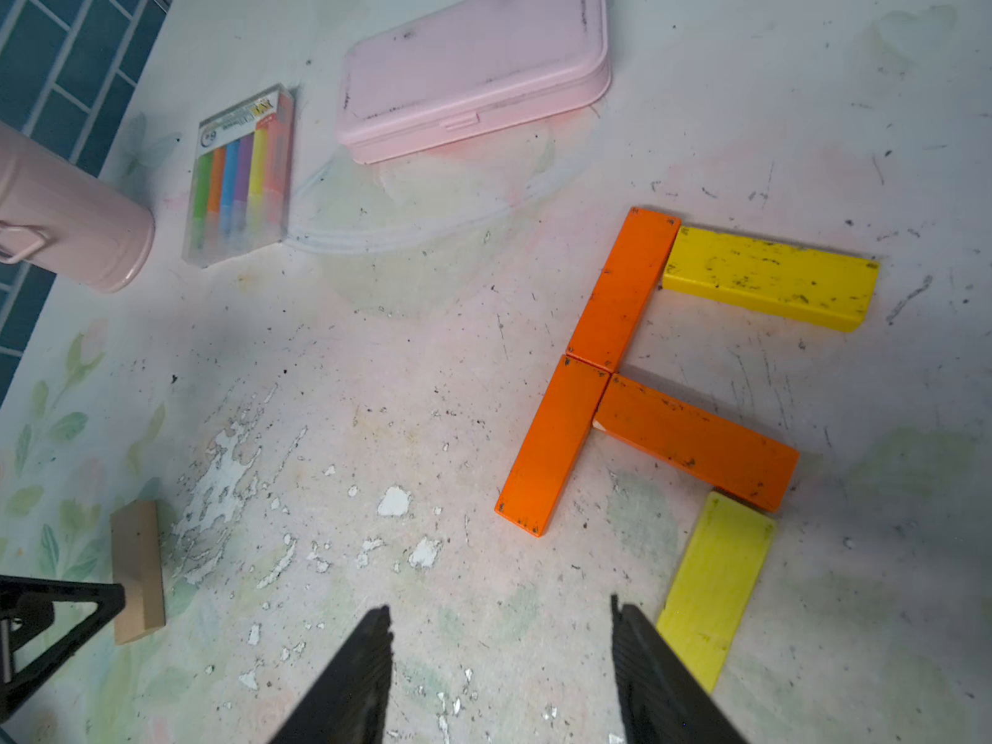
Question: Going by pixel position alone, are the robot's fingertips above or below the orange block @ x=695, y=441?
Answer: In the image, the robot's fingertips are below the orange block @ x=695, y=441.

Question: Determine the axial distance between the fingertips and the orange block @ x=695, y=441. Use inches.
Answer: 4.3 in ahead.

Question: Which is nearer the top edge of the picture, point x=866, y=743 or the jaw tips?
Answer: The jaw tips are closer to the top edge than point x=866, y=743.

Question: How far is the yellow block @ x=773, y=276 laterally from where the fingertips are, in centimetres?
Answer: 13.8 cm right, roughly.

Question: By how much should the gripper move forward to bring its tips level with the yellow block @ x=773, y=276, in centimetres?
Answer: 14.7 cm from the fingertips.

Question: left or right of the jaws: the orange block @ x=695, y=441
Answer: It's right for the orange block @ x=695, y=441.

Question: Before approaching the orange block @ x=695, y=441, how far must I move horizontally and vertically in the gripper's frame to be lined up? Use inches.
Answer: Move 3.9 in right and 1.0 in down.

